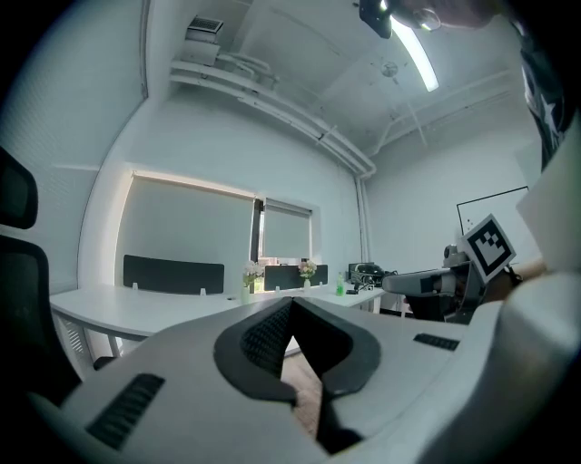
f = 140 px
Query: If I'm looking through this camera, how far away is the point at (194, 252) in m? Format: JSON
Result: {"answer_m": 1.01}
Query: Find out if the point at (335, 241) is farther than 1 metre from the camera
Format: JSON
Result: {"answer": true}
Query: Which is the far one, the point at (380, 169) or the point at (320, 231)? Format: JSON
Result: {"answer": "point at (380, 169)"}
